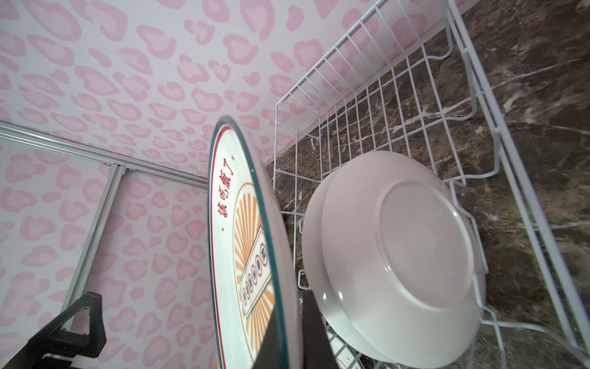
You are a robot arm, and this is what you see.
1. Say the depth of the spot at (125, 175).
Roughly 70.9 centimeters
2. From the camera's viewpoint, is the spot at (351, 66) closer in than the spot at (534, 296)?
No
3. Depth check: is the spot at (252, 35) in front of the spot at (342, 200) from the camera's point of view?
No
